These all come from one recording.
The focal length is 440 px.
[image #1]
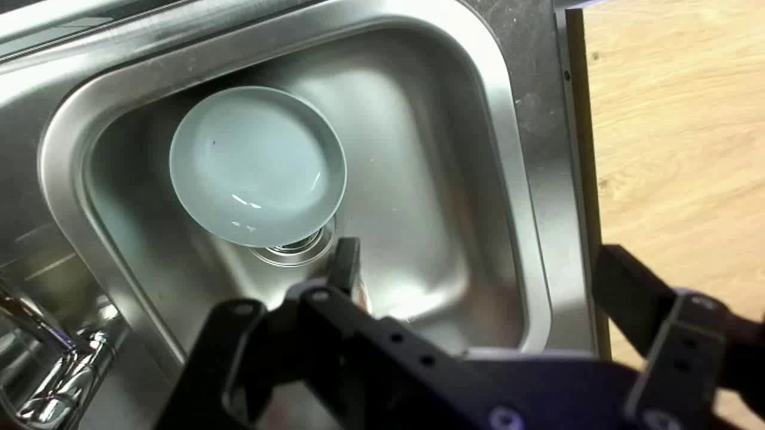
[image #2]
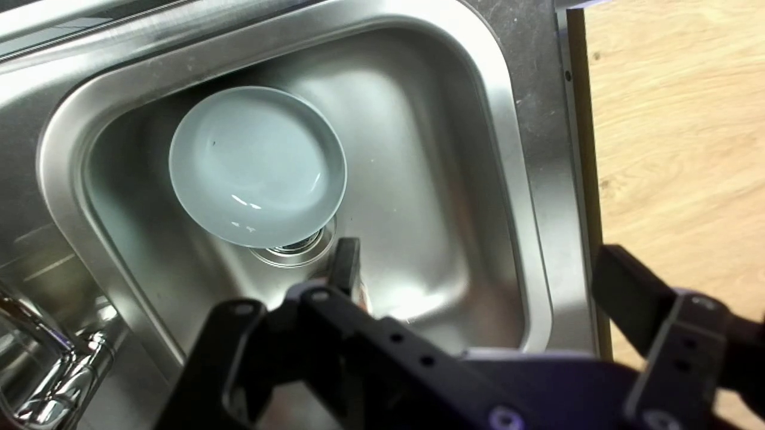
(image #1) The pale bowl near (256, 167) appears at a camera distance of 526 mm.
